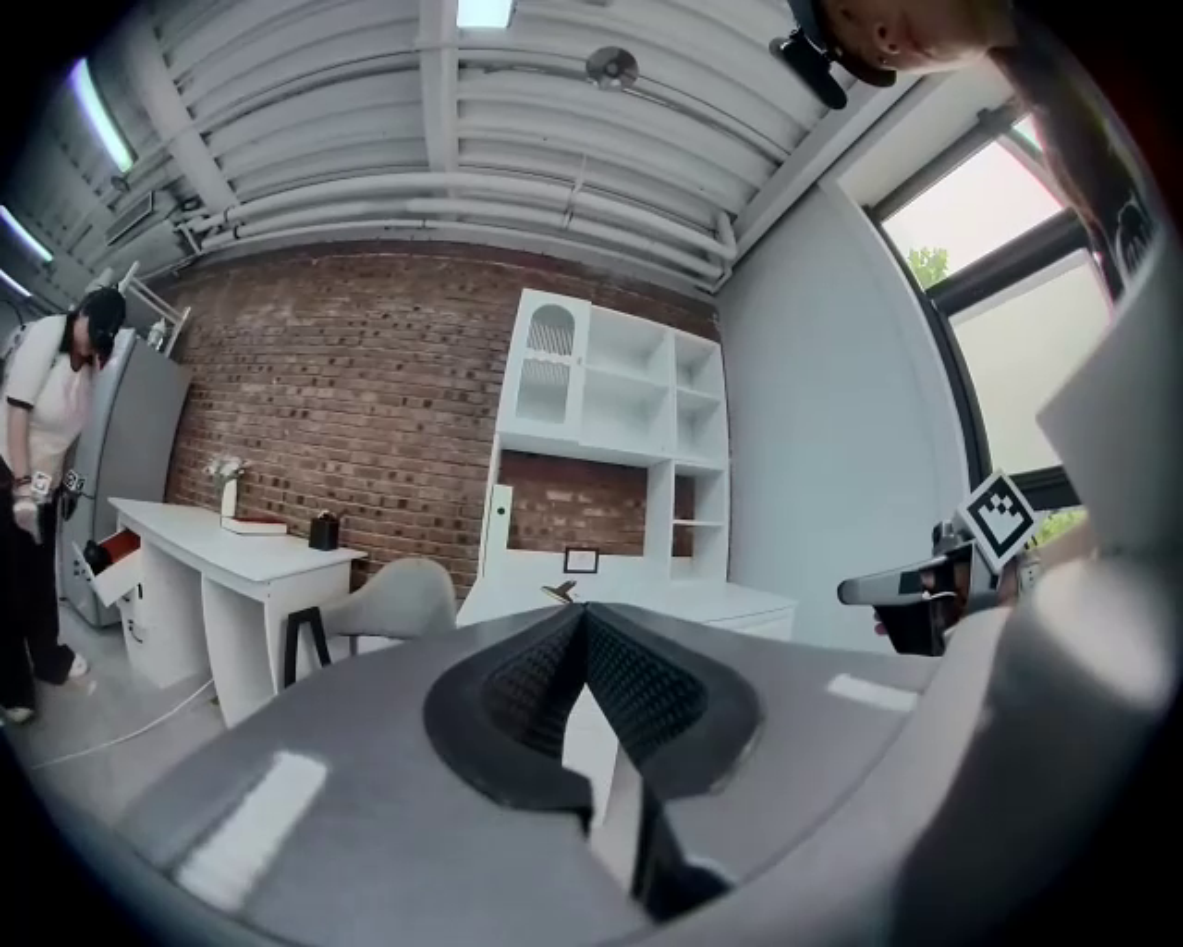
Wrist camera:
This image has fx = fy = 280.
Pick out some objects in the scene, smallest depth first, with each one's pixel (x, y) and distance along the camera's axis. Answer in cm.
1. grey chair: [409, 598]; 78.1 cm
2. white desk: [512, 581]; 89.0 cm
3. small black picture frame: [577, 561]; 116.2 cm

